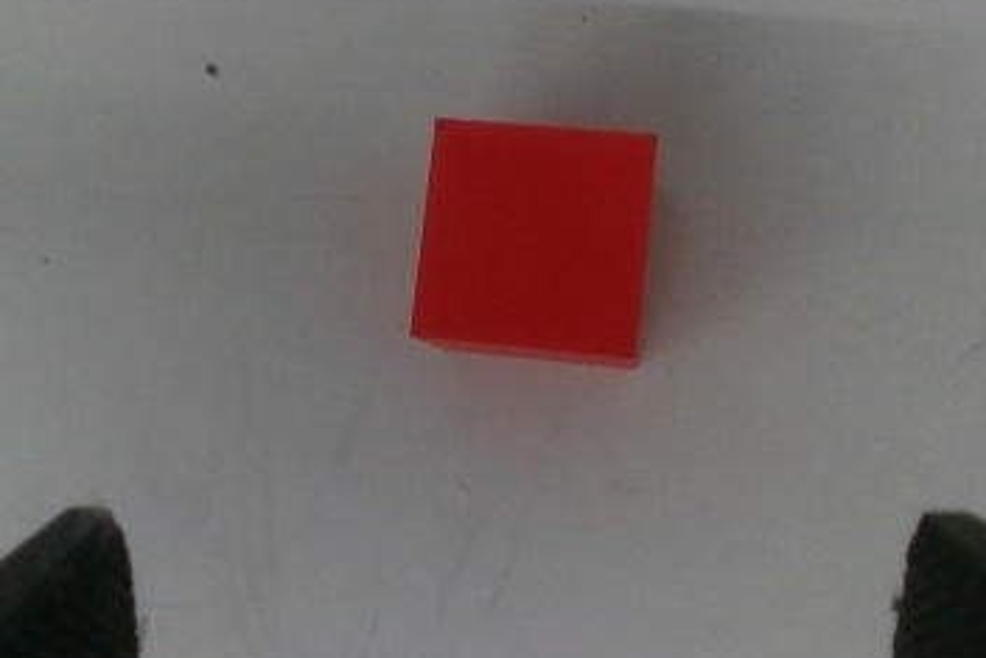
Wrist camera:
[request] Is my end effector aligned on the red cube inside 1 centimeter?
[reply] No
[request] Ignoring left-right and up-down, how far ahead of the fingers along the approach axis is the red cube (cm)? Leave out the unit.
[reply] 16.6
